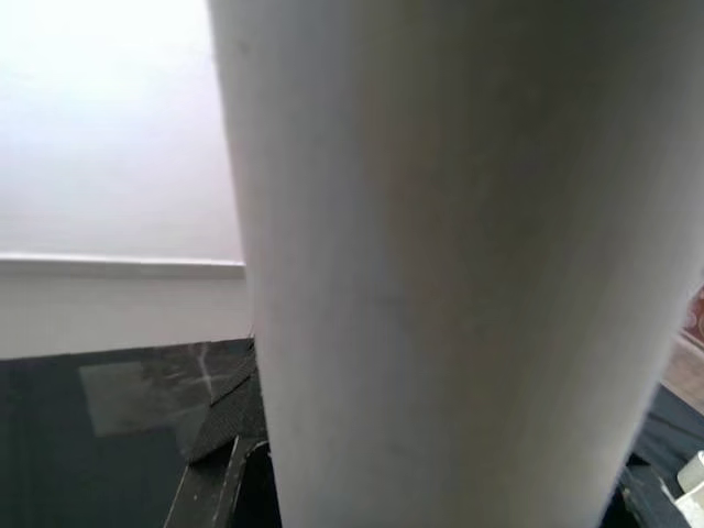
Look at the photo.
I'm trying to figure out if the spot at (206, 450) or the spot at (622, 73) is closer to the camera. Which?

The spot at (622, 73)

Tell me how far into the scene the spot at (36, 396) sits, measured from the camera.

Around 0.27 m

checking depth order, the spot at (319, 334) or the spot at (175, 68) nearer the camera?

The spot at (319, 334)

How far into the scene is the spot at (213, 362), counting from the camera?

Around 0.35 m

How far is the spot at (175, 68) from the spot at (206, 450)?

Around 0.62 m

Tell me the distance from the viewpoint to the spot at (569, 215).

Around 0.04 m

